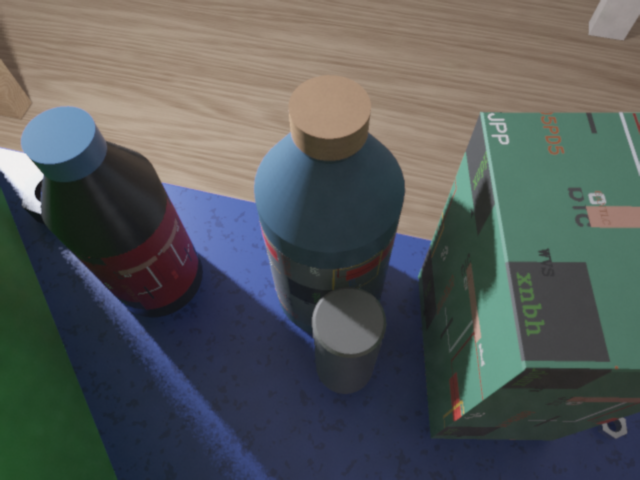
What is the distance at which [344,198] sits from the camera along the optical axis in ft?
0.68

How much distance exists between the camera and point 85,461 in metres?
0.26

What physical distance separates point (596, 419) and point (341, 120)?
171mm

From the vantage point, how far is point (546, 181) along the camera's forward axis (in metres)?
0.18

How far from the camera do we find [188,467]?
0.29 metres

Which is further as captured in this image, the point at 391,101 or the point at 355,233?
the point at 391,101

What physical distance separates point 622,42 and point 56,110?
4.775 feet

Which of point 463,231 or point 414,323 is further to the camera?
point 414,323

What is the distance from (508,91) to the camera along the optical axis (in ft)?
4.04

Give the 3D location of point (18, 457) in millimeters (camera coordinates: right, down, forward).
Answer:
(-115, 83, 198)

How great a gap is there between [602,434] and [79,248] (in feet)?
0.97

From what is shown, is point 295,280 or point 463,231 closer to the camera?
point 463,231

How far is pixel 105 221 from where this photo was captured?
23.6 cm

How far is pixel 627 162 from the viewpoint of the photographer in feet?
0.62

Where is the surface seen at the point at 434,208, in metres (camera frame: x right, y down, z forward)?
(0.239, -0.066, 1.086)

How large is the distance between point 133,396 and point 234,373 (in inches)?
2.37

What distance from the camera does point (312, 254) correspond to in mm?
222
